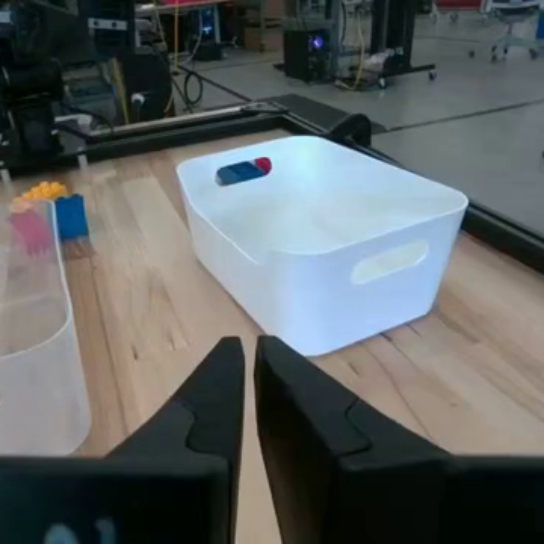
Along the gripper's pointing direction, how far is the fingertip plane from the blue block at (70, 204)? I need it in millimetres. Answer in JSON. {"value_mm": 406}
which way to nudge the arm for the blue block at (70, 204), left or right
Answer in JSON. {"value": "left"}
